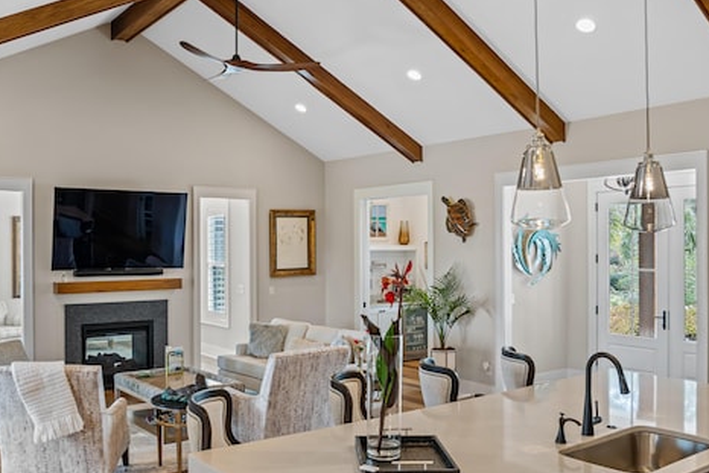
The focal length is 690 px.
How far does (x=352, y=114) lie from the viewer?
784 cm

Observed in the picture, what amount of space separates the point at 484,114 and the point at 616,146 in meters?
1.35

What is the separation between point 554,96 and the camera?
6554 millimetres

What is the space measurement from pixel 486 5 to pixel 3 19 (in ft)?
12.6

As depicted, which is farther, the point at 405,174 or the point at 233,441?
the point at 405,174

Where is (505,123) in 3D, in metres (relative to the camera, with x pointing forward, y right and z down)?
(7.19, 1.53, -1.14)

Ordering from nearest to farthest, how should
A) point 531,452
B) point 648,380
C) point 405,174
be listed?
1. point 531,452
2. point 648,380
3. point 405,174

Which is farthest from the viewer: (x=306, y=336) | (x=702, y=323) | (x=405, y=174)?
(x=405, y=174)

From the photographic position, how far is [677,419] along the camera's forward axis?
2.90 meters

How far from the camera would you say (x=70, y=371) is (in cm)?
402

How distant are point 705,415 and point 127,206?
632 cm

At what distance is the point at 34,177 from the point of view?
720 cm

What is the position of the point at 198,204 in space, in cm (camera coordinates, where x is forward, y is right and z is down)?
(843, -193, -39)

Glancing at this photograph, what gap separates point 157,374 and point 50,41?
386 centimetres

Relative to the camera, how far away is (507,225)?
7.46 meters

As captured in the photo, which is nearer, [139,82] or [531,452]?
[531,452]

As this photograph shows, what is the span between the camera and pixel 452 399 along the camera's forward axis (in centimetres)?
363

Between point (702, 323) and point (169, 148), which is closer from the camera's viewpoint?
point (702, 323)

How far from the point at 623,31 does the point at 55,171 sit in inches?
223

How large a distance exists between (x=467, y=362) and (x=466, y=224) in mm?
1549

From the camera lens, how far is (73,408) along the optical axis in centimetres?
399

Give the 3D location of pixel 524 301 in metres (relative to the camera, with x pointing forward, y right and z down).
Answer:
(8.01, 1.93, 0.75)

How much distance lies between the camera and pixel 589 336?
8.32 meters
